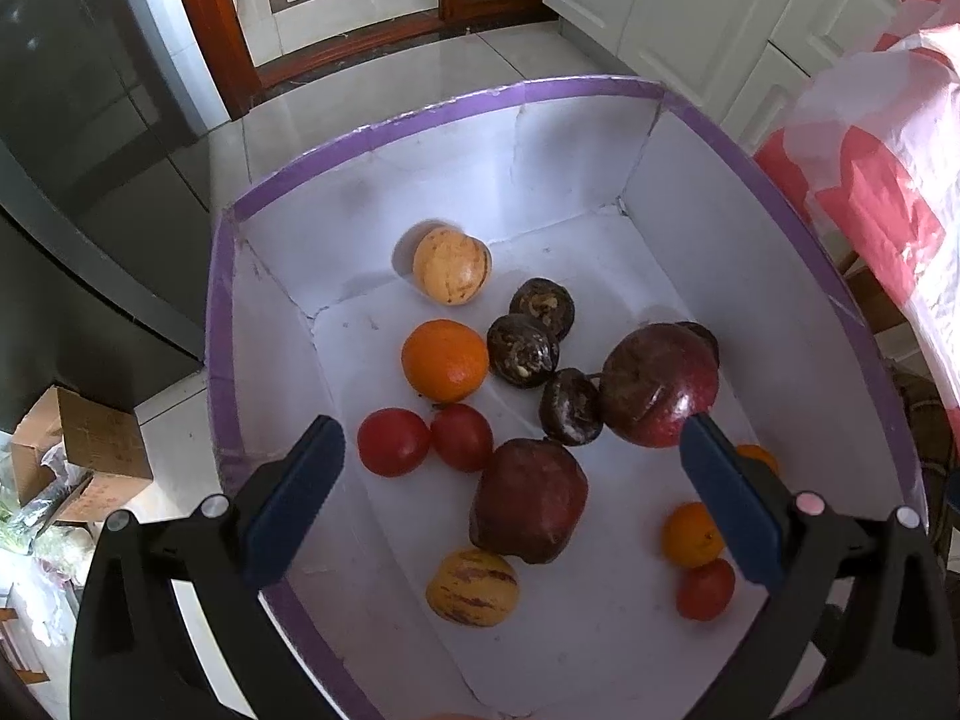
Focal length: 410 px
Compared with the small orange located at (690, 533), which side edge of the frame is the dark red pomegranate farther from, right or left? right
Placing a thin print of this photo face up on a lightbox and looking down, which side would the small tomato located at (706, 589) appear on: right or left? right
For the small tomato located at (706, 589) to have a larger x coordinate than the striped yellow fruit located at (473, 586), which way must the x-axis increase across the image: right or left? right
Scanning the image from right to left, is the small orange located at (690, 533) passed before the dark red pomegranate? yes
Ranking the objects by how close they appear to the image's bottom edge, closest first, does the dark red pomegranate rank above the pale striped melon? yes
